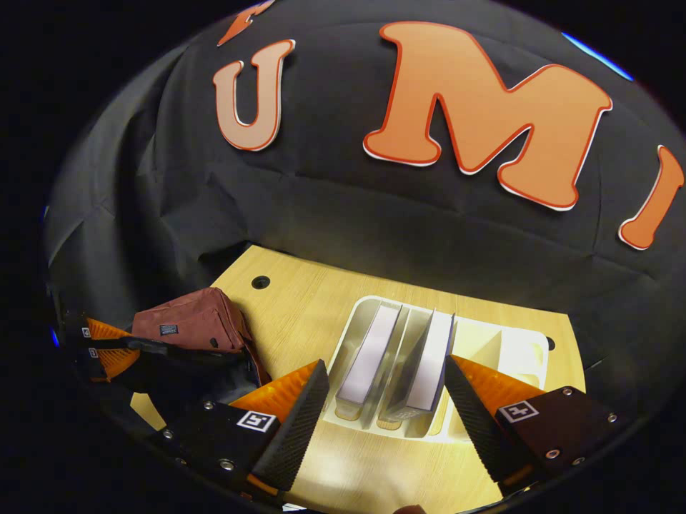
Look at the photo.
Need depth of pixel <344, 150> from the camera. 13.8 inches
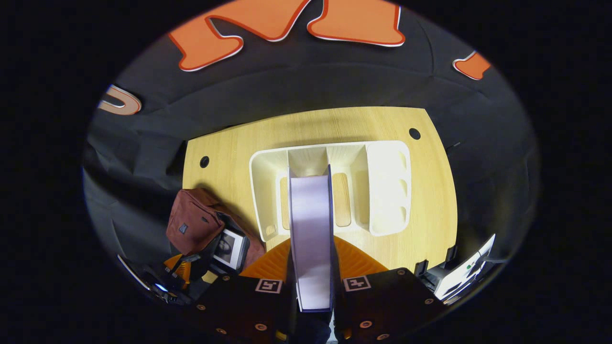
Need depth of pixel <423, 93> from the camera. 11.8 inches
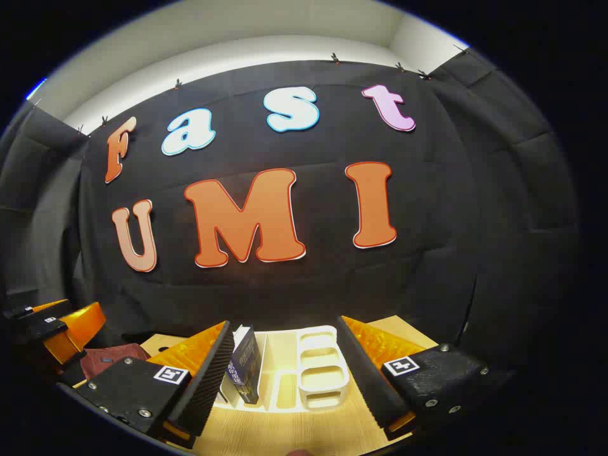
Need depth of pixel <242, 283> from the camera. 24.1 inches
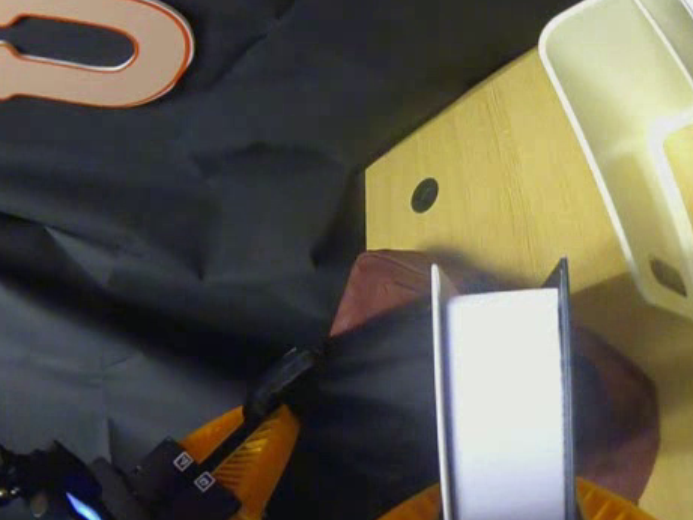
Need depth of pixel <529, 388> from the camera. 4.1 inches
